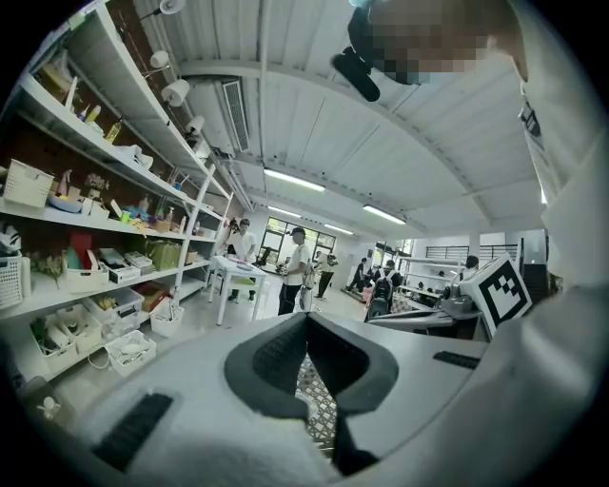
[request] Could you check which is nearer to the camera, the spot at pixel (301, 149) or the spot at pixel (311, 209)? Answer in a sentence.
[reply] The spot at pixel (301, 149) is closer to the camera.
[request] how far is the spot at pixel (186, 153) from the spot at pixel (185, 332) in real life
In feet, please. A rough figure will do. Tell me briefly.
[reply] Approximately 6 feet.
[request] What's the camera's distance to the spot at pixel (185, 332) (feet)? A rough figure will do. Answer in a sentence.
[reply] The spot at pixel (185, 332) sits about 4 feet away.
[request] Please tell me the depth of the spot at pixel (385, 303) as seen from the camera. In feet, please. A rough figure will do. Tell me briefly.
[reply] About 7 feet from the camera.
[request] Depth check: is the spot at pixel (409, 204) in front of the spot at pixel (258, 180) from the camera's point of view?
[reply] Yes.
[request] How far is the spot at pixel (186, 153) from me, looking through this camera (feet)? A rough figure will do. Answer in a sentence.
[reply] The camera is 3 feet from the spot at pixel (186, 153).
